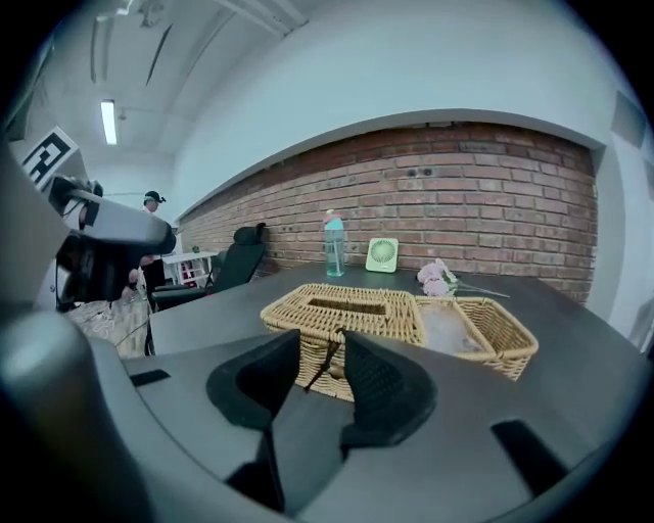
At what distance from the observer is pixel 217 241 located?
1678 mm

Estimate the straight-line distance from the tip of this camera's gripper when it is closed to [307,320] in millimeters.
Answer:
57

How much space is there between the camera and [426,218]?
0.605 metres

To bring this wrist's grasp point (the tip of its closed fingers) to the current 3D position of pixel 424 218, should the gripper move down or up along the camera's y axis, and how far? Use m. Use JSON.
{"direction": "up", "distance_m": 0.229}

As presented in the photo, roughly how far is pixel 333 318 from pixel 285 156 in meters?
1.023

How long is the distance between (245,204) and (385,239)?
3.932 feet

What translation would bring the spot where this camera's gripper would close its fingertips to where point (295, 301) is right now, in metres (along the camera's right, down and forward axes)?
(-0.034, 0.008, 0.098)

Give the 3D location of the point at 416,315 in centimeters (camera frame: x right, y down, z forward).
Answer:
(10.4, 6.6, 15.6)

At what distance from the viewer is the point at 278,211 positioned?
3.440 feet

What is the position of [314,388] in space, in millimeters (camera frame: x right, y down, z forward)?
(-14, 163, 157)

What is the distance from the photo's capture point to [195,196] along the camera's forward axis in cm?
163.2

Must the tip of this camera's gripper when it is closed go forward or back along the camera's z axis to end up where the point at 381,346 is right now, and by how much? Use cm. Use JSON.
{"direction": "back", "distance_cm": 2.6}

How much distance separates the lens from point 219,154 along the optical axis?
3.858 ft

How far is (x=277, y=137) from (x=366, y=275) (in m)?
0.944

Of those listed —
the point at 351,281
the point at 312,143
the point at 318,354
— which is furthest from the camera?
the point at 312,143

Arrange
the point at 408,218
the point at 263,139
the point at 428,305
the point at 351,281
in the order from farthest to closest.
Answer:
1. the point at 263,139
2. the point at 408,218
3. the point at 351,281
4. the point at 428,305

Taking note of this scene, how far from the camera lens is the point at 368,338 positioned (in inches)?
3.68

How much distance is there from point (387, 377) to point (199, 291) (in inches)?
31.88

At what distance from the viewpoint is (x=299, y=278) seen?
627 millimetres

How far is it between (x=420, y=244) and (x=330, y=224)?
1.379 ft

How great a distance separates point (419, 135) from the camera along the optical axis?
0.538 metres

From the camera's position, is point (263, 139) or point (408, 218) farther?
point (263, 139)

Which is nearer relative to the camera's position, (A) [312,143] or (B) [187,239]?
(A) [312,143]

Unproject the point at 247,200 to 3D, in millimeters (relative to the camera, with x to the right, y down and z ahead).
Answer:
(-679, -496, 1218)

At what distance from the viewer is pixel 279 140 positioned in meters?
0.775

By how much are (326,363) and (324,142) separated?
36.73 inches

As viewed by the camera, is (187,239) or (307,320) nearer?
(307,320)
